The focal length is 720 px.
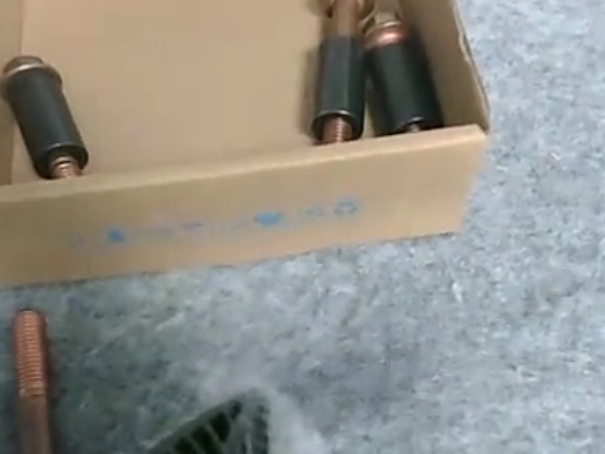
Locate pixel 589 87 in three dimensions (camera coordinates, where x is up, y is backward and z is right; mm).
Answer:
(50, -266, 104)

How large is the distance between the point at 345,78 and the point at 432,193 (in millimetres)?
60

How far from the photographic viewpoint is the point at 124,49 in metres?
0.283

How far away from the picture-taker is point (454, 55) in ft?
0.727

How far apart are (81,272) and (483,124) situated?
0.129 m

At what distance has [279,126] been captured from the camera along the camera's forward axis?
26.2 cm

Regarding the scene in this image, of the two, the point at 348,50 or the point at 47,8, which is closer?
the point at 348,50

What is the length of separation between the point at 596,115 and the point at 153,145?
0.157m

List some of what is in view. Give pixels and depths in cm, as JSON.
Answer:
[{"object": "box", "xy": [208, 213], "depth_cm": 20.9}]

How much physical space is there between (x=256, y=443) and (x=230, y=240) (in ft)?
0.371

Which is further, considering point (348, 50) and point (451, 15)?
point (348, 50)

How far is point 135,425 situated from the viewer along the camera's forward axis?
0.694 feet

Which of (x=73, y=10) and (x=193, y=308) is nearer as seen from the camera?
(x=193, y=308)

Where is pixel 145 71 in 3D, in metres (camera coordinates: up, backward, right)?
(0.058, -0.278, -0.058)

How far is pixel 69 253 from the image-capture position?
0.716ft

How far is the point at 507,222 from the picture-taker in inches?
9.40

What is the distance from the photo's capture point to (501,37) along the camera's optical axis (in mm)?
281

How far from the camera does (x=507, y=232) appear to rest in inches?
9.33
